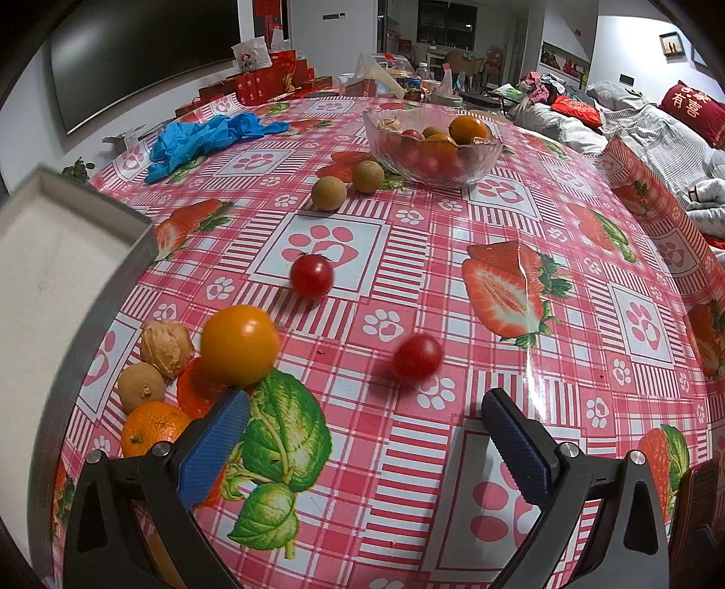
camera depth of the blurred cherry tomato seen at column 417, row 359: 10.9 cm.
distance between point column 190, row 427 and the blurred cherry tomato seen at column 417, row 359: 8.9 cm.
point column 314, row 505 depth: 8.8 cm.
